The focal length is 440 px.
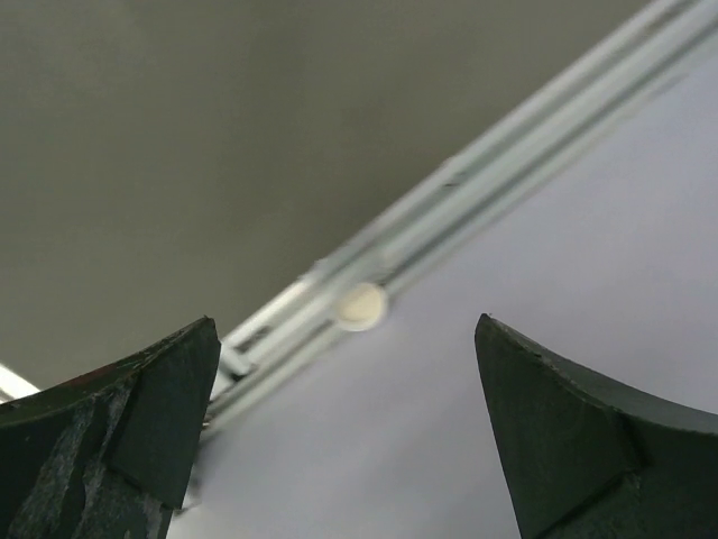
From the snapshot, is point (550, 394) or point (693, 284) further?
point (693, 284)

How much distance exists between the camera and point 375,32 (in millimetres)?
224

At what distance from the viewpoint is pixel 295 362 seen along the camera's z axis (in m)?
0.317

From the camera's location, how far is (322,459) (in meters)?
0.303

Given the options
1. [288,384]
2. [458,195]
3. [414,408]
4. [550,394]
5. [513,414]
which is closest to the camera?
[550,394]

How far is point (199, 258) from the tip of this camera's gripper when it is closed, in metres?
0.135

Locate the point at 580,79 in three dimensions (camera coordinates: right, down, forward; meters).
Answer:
(0.128, -0.112, 0.252)

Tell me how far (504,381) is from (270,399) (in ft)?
0.756

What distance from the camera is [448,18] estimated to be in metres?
0.228

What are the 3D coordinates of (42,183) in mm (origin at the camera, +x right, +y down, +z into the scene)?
(-160, -45, 220)

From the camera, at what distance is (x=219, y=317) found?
0.262 meters

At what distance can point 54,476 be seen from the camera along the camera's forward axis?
0.219 ft

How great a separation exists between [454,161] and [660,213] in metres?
0.143

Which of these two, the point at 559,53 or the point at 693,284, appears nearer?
the point at 559,53

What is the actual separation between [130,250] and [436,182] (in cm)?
17.7

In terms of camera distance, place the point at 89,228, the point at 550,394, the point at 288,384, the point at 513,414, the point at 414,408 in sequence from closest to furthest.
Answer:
1. the point at 550,394
2. the point at 513,414
3. the point at 89,228
4. the point at 414,408
5. the point at 288,384

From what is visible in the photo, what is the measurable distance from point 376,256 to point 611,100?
0.176 meters

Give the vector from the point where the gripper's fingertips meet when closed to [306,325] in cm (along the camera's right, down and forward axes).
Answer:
(-3.1, 1.4, 14.3)

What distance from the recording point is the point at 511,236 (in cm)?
29.2

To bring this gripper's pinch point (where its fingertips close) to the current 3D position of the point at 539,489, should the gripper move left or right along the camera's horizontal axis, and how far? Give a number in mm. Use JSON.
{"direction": "right", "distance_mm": 45}

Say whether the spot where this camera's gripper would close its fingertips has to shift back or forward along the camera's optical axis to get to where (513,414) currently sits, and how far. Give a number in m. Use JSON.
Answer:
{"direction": "back", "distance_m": 0.033}

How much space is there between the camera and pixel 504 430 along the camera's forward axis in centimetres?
12.2

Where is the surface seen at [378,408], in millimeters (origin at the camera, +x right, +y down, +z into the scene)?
(14, 93, 304)

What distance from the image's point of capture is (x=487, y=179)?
0.268m

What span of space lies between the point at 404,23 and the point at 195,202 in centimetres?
14.4
